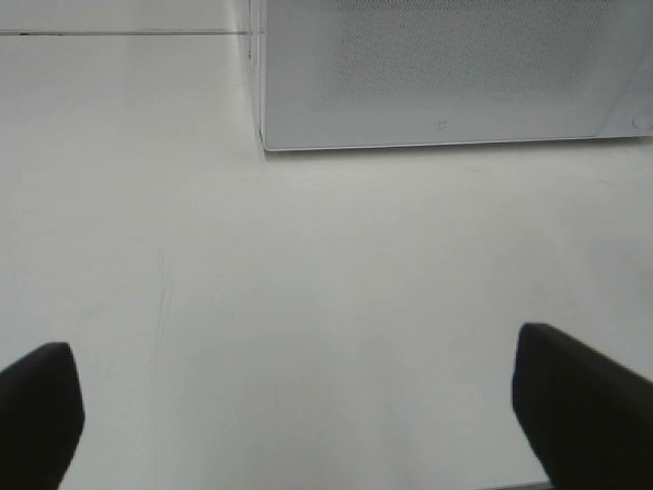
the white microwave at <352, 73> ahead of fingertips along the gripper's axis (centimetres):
38.0
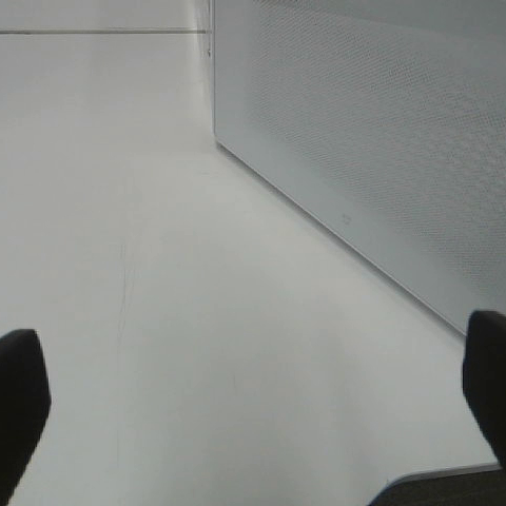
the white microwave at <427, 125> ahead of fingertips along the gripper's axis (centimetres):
22.5
